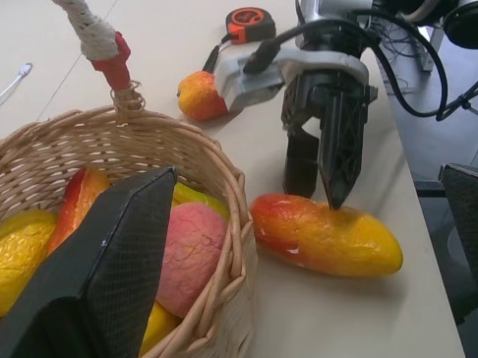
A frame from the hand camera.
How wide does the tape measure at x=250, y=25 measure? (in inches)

2.5 in

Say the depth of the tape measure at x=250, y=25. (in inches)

20.1 in

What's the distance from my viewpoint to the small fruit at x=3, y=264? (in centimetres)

24.1 cm

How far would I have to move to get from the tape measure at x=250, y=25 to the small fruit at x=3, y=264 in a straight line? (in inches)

15.3 in

